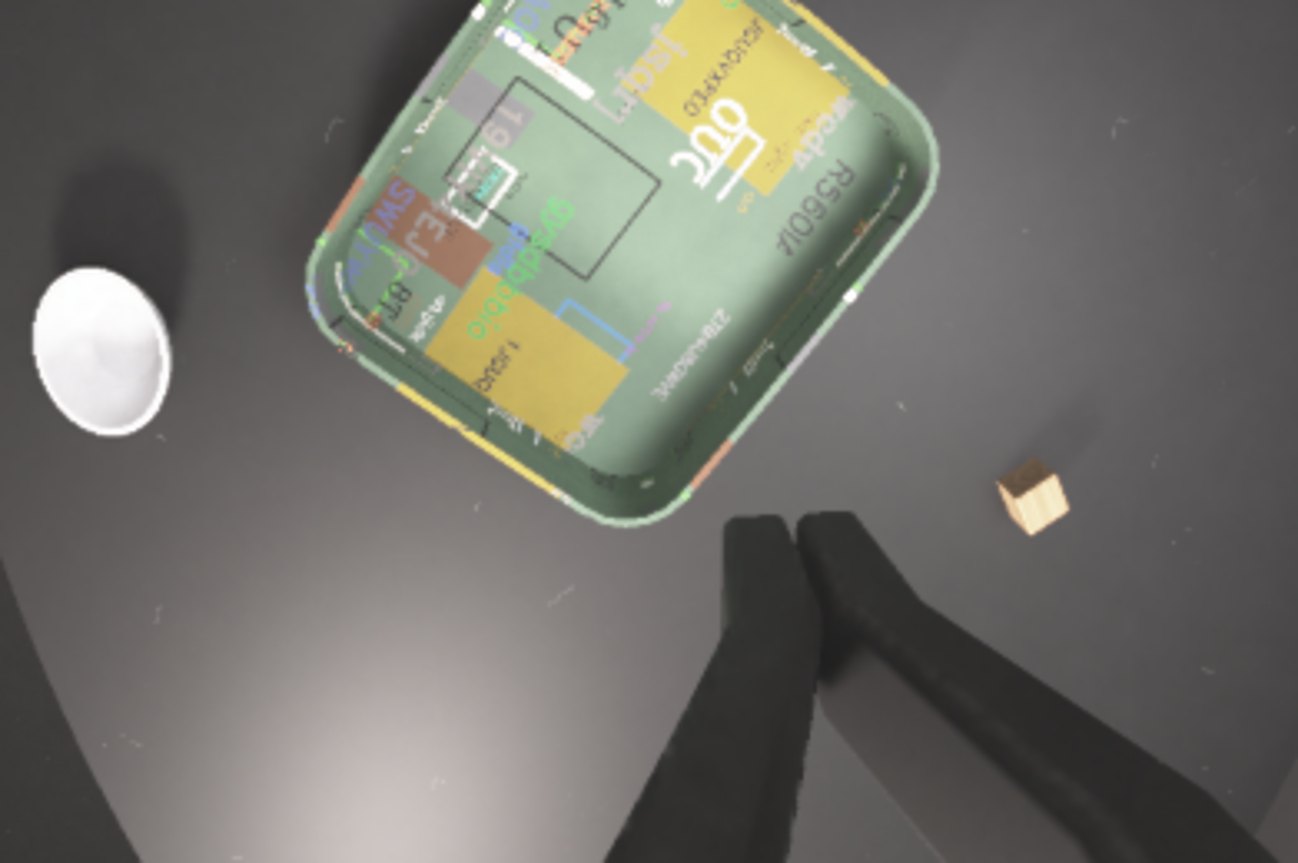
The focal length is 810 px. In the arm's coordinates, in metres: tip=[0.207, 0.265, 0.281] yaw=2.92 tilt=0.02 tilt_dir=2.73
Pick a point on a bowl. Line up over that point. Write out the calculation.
Bowl: at (101, 350)
Where the gripper would land: (653, 253)
Error right in the picture ≈ -0.287 m
Error up in the picture ≈ -0.030 m
Picture right, in the arm's axes = (cos(yaw), sin(yaw)) = (cos(2.92), sin(2.92)) = (-0.976, 0.220)
Picture up, in the arm's axes = (-sin(yaw), cos(yaw)) = (-0.220, -0.976)
Move = error right * picture right + error up * picture up = -0.287 * (-0.976, 0.220) + (-0.030) * (-0.220, -0.976) = (0.287, -0.034) m
Target = tip + move = (0.207, 0.265) + (0.287, -0.034) = (0.494, 0.231) m
Distance to move = sqrt(0.287^2 + (-0.034)^2) = 0.289 m
Lined up already (within 0.02 m)? 0.289 >= 0.02, so no
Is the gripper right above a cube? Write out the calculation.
Cube: at (1034, 496)
Where the gripper would land: (653, 253)
Error right in the picture ≈ 0.193 m
Error up in the picture ≈ -0.121 m
Picture right, in the arm's axes = (cos(yaw), sin(yaw)) = (cos(2.92), sin(2.92)) = (-0.976, 0.220)
Picture up, in the arm's axes = (-sin(yaw), cos(yaw)) = (-0.220, -0.976)
Move = error right * picture right + error up * picture up = 0.193 * (-0.976, 0.220) + (-0.121) * (-0.220, -0.976) = (-0.162, 0.161) m
Target = tip + move = (0.207, 0.265) + (-0.162, 0.161) = (0.045, 0.426) m
Distance to move = sqrt((-0.162)^2 + 0.161^2) = 0.228 m
Lined up (within 0.02 m)? 0.228 >= 0.02, so no
